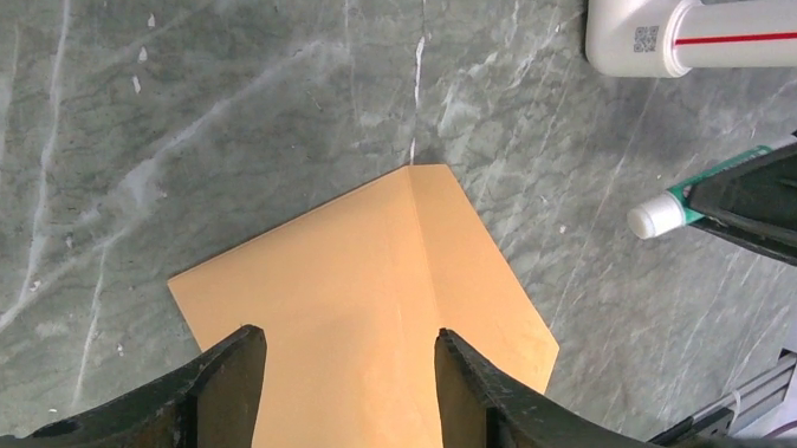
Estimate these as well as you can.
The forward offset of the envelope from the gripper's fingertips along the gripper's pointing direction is 7cm.
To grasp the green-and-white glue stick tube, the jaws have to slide right.
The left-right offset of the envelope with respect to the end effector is 1cm to the right.
